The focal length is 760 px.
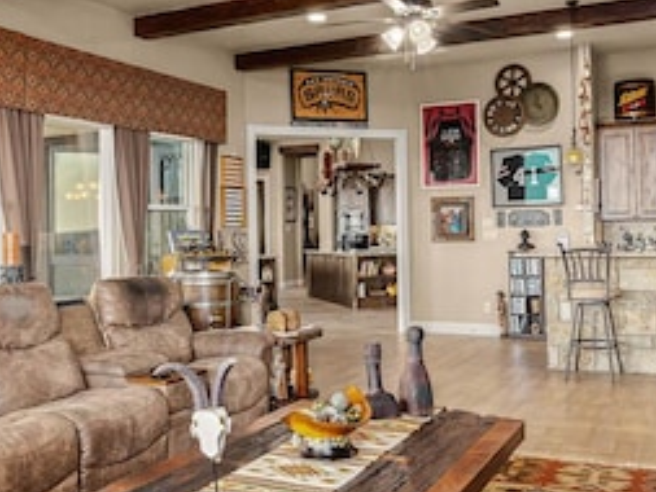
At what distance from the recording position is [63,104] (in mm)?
5583

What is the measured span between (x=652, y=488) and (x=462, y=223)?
17.6 ft

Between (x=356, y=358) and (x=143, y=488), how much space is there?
15.6ft

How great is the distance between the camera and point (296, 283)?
599 inches

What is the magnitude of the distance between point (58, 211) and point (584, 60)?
5.24m

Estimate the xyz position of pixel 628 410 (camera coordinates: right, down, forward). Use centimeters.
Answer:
(191, 103, 478)

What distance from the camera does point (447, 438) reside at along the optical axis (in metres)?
2.68

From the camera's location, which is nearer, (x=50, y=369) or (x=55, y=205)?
(x=50, y=369)

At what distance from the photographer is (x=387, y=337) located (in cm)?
820

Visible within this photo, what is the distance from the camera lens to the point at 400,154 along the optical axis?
8685 millimetres

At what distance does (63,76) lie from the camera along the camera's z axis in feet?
18.3

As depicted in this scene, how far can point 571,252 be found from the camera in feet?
19.8

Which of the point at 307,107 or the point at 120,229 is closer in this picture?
the point at 120,229

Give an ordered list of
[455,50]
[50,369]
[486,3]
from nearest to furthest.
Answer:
1. [50,369]
2. [486,3]
3. [455,50]

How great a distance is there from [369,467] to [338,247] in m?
11.7

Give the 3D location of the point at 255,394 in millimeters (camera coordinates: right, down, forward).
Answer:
(-402, 837, 4368)

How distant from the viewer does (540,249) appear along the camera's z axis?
26.6 feet

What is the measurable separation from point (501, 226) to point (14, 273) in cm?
549

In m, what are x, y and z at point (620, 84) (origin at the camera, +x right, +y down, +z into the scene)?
(3.14, -1.74, 7.93)

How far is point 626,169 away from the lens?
25.8 feet

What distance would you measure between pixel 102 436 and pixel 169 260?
7.64 feet

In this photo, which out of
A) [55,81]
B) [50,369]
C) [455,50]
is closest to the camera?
[50,369]

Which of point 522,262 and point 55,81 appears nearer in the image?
point 55,81
